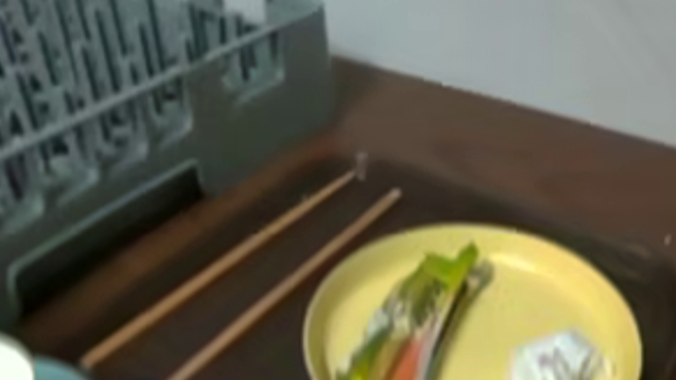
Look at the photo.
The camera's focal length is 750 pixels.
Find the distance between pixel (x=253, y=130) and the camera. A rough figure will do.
Close to 59 centimeters.
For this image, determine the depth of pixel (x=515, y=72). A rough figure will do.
About 66 centimeters.
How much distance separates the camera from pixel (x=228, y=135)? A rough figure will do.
It's about 57 centimeters away.
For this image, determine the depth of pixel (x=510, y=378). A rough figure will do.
40 centimeters or so.
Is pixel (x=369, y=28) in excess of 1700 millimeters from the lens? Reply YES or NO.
NO.
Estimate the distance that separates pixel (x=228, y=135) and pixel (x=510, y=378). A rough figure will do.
About 28 centimeters, straight-line.
